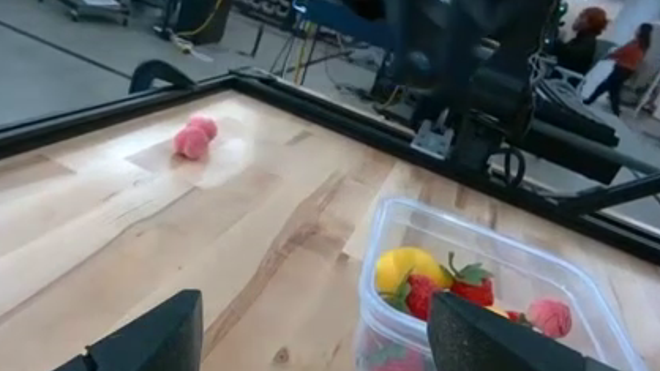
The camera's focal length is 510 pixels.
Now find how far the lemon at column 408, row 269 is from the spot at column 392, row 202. 5.7 centimetres
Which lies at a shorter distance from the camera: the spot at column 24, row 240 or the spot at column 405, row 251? the spot at column 24, row 240
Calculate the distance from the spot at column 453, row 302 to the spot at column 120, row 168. 43.8 centimetres
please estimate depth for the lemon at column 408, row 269 38.5 centimetres
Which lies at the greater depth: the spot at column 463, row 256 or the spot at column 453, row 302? the spot at column 463, row 256
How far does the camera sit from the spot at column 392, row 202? 41.4 centimetres
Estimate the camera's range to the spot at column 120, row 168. 47.4 centimetres
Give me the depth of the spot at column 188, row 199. 46.5 centimetres
